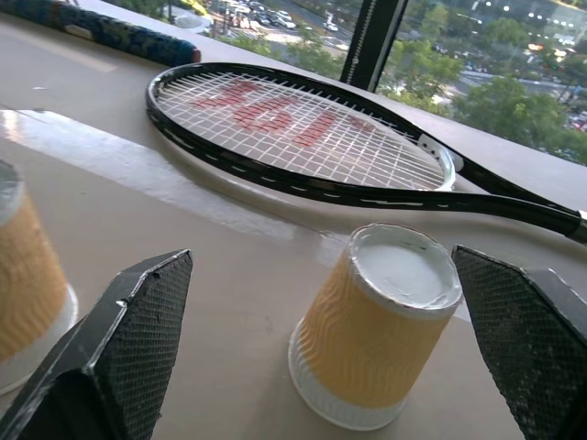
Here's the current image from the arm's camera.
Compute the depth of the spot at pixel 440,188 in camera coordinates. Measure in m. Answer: approximately 0.278 m
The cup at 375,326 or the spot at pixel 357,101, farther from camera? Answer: the spot at pixel 357,101
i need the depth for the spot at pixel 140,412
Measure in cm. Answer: approximately 6.8 cm
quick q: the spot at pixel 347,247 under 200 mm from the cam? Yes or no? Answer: yes
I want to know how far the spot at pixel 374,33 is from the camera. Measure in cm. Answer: approximately 77.2 cm
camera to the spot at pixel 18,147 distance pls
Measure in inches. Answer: approximately 9.6 in
